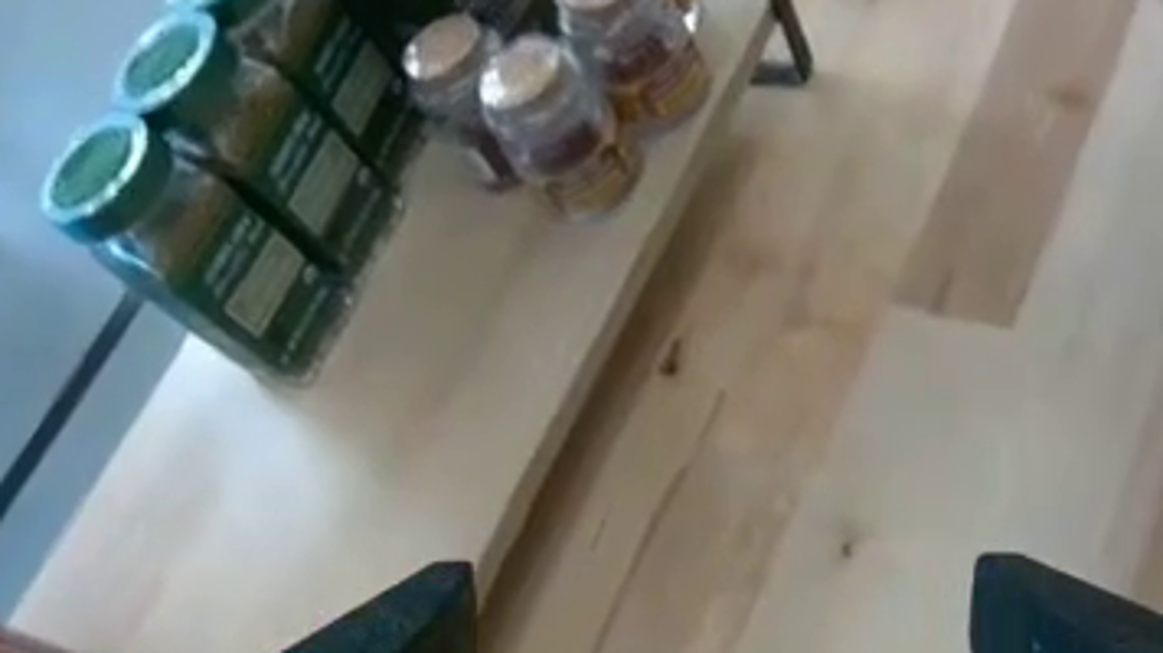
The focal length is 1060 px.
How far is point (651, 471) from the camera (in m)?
0.38
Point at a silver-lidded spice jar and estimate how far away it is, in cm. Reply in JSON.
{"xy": [553, 122], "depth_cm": 35.0}
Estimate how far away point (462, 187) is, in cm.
42.5
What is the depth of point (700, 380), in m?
0.39
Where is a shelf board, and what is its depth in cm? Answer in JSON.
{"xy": [276, 497], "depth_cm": 39.1}
